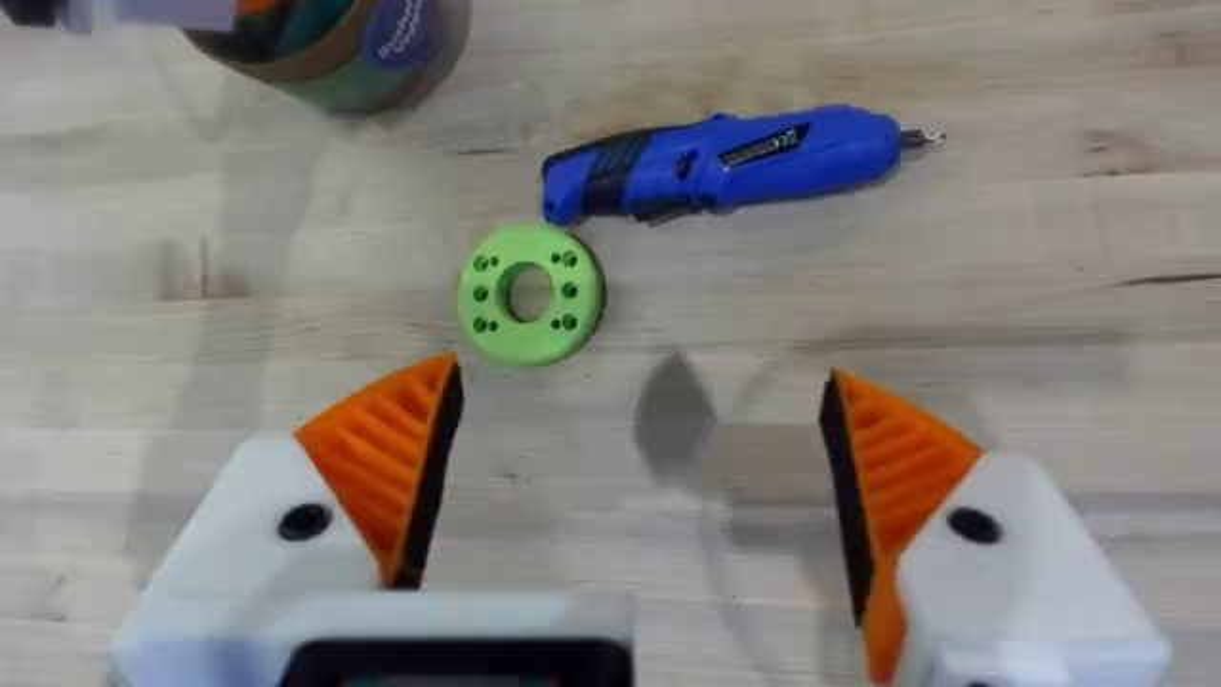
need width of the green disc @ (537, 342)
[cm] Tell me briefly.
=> Measured across, the green disc @ (537, 342) comes to 9.1cm.
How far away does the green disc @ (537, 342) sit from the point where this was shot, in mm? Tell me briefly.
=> The estimated depth of the green disc @ (537, 342) from the camera is 421mm.
